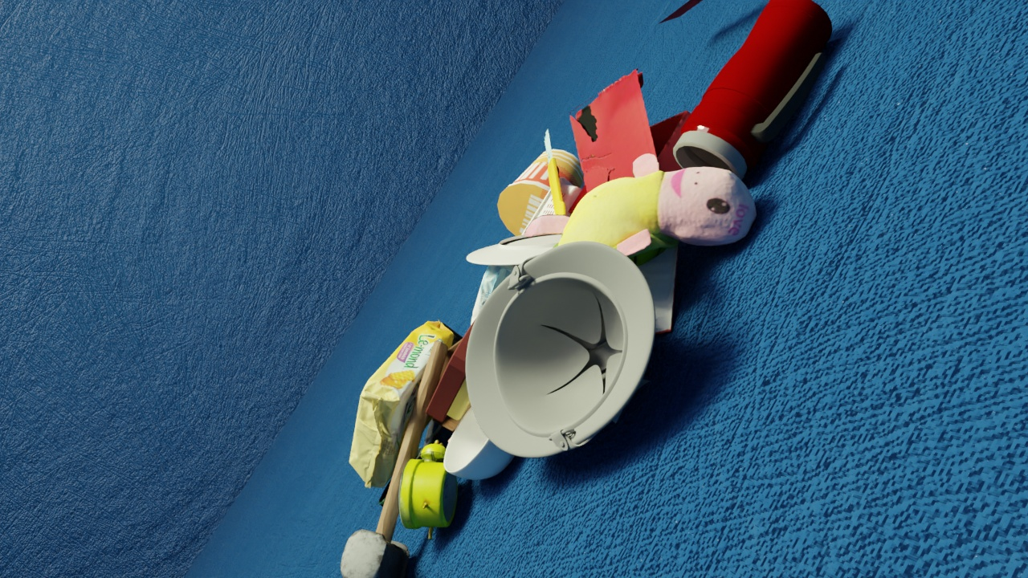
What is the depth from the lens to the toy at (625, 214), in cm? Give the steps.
Edges: (524, 233), (746, 187)
Real span across the view ~ 22.8 cm
Span in the image = sqrt((746 - 524)**2 + (233 - 187)**2) = 227 px
Focal length ~ 740 px
Depth = focal length * real span / span in the image = 740 * 22.8 / 227 = 74.3 cm
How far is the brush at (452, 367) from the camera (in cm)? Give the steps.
Edges: (471, 325), (429, 416)
Real span across the view ~ 12.0 cm
Span in the image = sqrt((471 - 429)**2 + (416 - 325)**2) = 100 px
Depth = focal length * real span / span in the image = 740 * 12.0 / 100 = 88.8 cm
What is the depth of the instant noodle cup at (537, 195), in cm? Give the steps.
Edges: (507, 229), (578, 158)
Real span across the view ~ 16.4 cm
Span in the image = sqrt((578 - 507)**2 + (229 - 158)**2) = 100 px
Depth = focal length * real span / span in the image = 740 * 16.4 / 100 = 121.4 cm
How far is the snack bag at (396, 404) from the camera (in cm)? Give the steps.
Edges: (441, 321), (364, 484)
Real span across the view ~ 26.2 cm
Span in the image = sqrt((441 - 364)**2 + (484 - 321)**2) = 180 px
Depth = focal length * real span / span in the image = 740 * 26.2 / 180 = 107.7 cm
